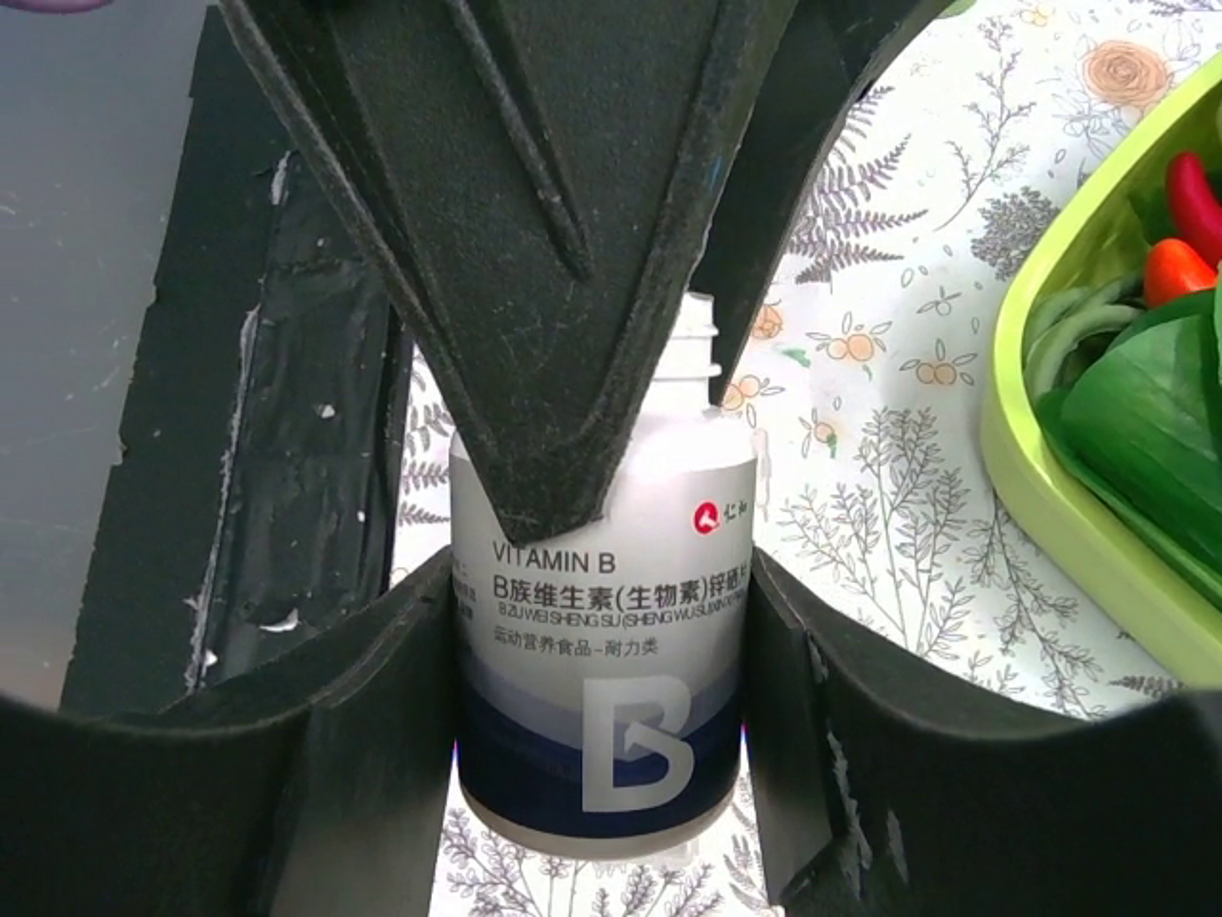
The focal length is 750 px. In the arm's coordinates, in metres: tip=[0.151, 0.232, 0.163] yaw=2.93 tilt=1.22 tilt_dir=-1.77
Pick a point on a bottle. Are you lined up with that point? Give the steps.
Bottle: pixel (600, 631)
Spot straight below the gripper: (604, 563)
Offset right in the picture ≈ 0.002 m
Offset up in the picture ≈ -0.019 m
Picture right, in the arm's axes = (cos(yaw), sin(yaw)) = (cos(2.93), sin(2.93)) = (-0.978, 0.210)
Picture up, in the arm's axes = (-sin(yaw), cos(yaw)) = (-0.210, -0.978)
Move = offset right · picture right + offset up · picture up = 0.002 · (-0.978, 0.210) + (-0.019) · (-0.210, -0.978) = (0.002, 0.019) m
Goal = tip + move = (0.151, 0.232) + (0.002, 0.019) = (0.153, 0.251) m
Distance to move = √(0.002² + 0.019²) = 0.019 m
Lined up (within 0.02 m)? 0.019 < 0.02, so yes
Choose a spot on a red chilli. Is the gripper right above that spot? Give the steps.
Red chilli: pixel (1190, 195)
Spot straight below the gripper: (604, 563)
Offset right in the picture ≈ 0.196 m
Offset up in the picture ≈ 0.141 m
Picture right, in the arm's axes = (cos(yaw), sin(yaw)) = (cos(2.93), sin(2.93)) = (-0.978, 0.210)
Picture up, in the arm's axes = (-sin(yaw), cos(yaw)) = (-0.210, -0.978)
Move = offset right · picture right + offset up · picture up = 0.196 · (-0.978, 0.210) + 0.141 · (-0.210, -0.978) = (-0.221, -0.097) m
Goal = tip + move = (0.151, 0.232) + (-0.221, -0.097) = (-0.070, 0.135) m
Distance to move = √((-0.221)² + (-0.097)²) = 0.241 m
Lined up (within 0.02 m)? 0.241 ≥ 0.02, so no
